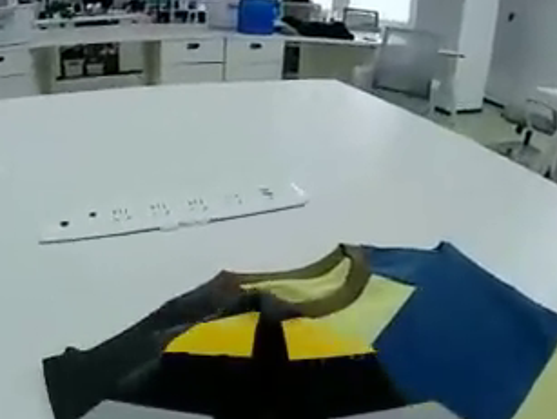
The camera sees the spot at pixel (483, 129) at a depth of 136.8 inches.
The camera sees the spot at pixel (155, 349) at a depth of 9.4 inches.
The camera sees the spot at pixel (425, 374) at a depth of 9.2 inches.
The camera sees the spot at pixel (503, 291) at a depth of 11.8 inches.
